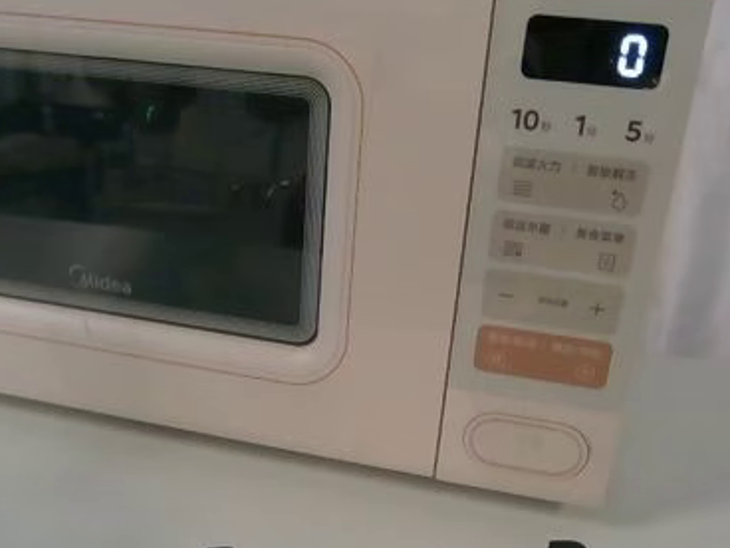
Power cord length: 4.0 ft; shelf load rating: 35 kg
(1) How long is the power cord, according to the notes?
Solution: 4.0 ft
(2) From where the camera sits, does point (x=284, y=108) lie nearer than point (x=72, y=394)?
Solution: yes
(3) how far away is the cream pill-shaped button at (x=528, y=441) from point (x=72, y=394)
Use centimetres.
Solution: Best guess: 24.1 centimetres.
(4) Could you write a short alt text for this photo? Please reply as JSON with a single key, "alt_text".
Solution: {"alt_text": "Close-up of a pale microwave with a dark door window and a control panel on the right"}
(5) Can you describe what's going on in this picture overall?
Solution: A pale pink or cream microwave sits on a light-coloured surface, seen at a slight tilt. Its dark door window fills the left side, and a control panel with grey and orange buttons runs down the right. Part of some dark objects can just be seen at the bottom edge of the photo.
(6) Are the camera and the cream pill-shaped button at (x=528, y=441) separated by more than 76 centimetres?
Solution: no
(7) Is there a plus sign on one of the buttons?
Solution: Yes, there is a plus sign on one of the grey buttons.
